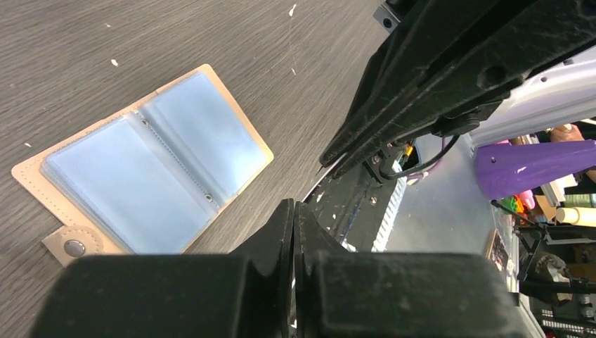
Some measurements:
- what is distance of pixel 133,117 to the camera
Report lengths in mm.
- It's 209 millimeters away.
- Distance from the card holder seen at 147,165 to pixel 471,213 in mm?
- About 601 millimeters.
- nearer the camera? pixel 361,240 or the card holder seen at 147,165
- The card holder seen at 147,165.
